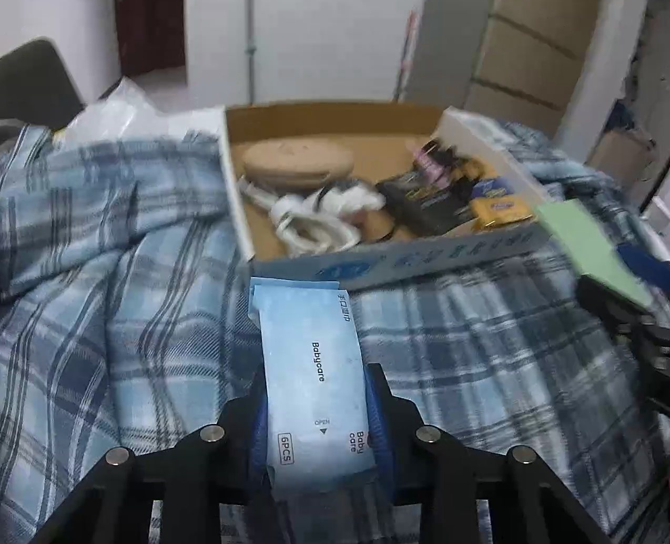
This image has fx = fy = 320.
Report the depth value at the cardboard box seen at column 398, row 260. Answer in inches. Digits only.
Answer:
6.8
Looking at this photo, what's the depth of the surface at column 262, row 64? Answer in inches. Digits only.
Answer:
42.4
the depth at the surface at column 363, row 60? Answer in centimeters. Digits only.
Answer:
115.2
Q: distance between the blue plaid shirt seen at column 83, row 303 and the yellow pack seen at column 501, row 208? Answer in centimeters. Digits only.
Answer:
29.2
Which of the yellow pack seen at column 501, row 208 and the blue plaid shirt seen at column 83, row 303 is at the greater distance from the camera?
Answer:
yellow pack
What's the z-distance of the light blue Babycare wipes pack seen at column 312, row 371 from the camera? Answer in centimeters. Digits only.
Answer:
10.4
